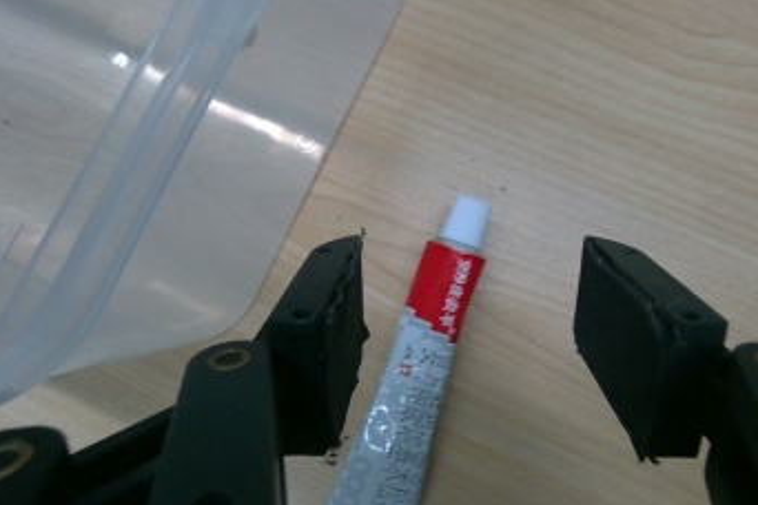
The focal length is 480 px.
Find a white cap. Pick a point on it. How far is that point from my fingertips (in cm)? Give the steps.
Where the fingertips would meet: pixel (467, 269), depth ≈ 11.2 cm
White cap: pixel (464, 229), depth ≈ 16.6 cm
Ahead = object depth - fingertip depth = 16.6 - 11.2 = 5.4 cm
Right of the fingertips ≈ 0.3 cm
Down from the fingertips ≈ -1.1 cm
Straight-line distance = √(ahead² + right² + down²) = √(5.4² + 0.3² + (-1.1)²) = 5.5 cm
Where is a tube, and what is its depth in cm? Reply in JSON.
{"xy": [386, 466], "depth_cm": 15.5}
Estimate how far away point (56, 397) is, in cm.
17.2
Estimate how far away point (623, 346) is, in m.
0.08
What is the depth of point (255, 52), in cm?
18.9
